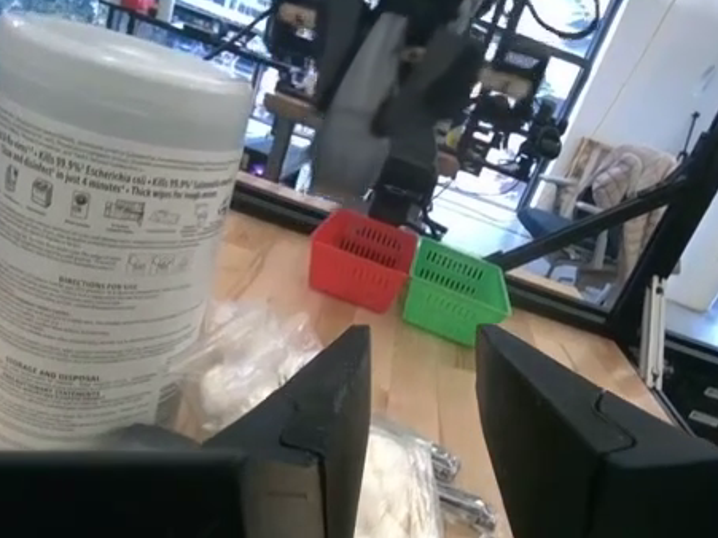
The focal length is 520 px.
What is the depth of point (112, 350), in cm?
23.9
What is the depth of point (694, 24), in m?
3.834
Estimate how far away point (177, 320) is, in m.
0.258
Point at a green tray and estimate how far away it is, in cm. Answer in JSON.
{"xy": [456, 300], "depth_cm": 53.1}
